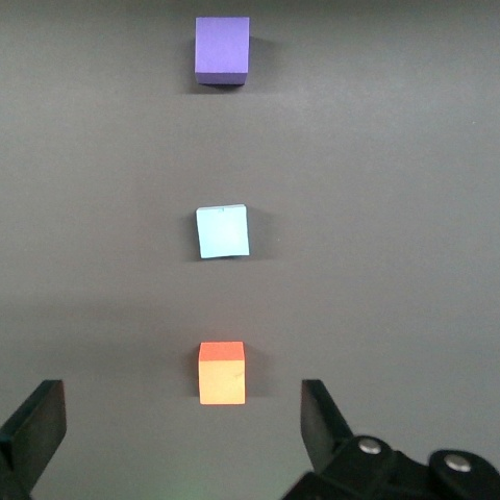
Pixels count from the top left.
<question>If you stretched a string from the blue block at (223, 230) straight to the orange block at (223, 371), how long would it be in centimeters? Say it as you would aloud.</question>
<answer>nineteen centimetres</answer>
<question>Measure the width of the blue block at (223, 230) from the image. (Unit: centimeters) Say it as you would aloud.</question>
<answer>six centimetres</answer>
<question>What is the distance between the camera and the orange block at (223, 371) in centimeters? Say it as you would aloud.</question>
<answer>fifty-three centimetres</answer>
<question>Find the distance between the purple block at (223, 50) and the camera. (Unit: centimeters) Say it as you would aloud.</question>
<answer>forty-six centimetres</answer>
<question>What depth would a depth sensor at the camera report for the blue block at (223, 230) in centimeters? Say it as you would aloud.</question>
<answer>forty-nine centimetres</answer>
